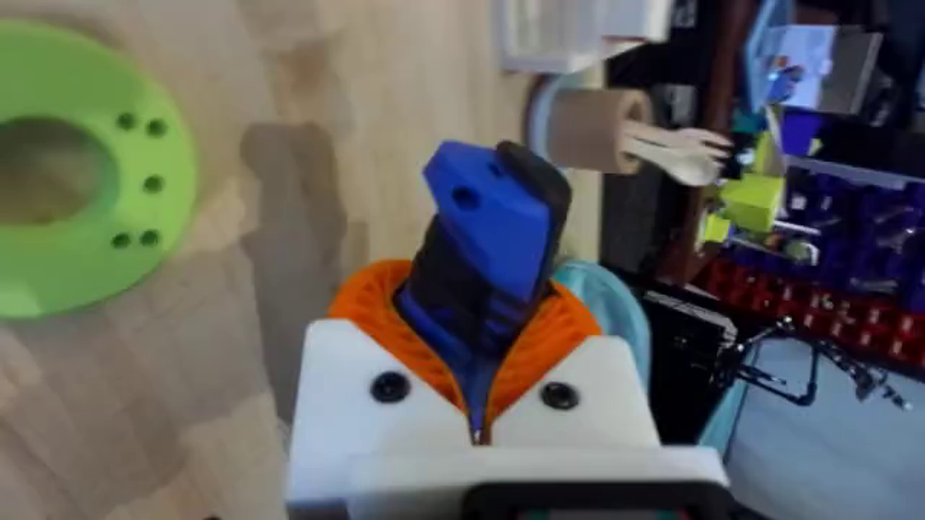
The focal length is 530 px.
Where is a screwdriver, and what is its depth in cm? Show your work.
Location: (484, 260)
Opposite edges: (413, 271), (539, 303)
Size in the image = √((539 - 413)² + (303 - 271)²) = 130 px
Actual size ≈ 4.1 cm
Depth = focal length × actual size / size in the image = 530 × 4.1 / 130 = 16.7 cm
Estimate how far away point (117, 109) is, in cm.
16.2
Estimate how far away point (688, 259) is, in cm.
132.6
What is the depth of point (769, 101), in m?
1.338
